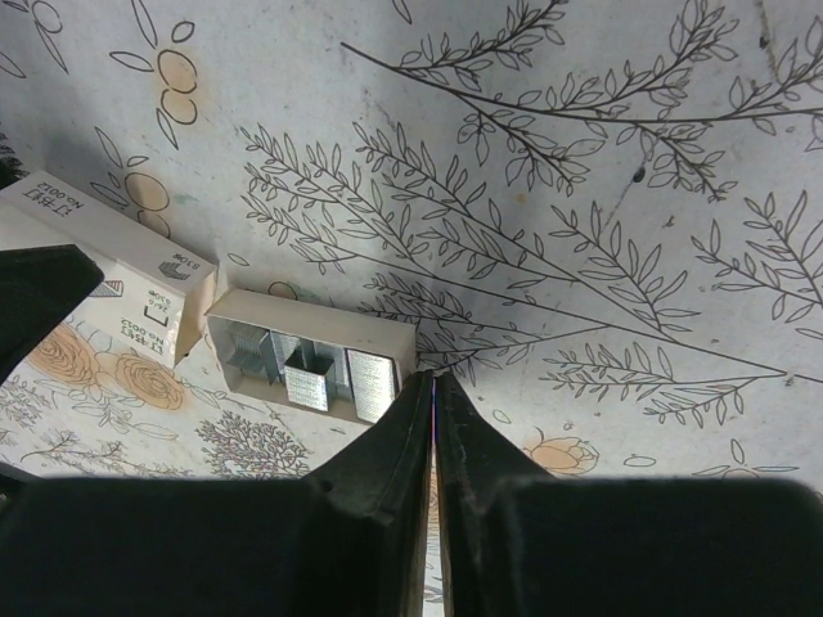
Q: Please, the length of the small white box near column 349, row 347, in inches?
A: It comes to about 2.1in.
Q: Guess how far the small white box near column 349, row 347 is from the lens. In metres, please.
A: The camera is 0.140m from the small white box near column 349, row 347.
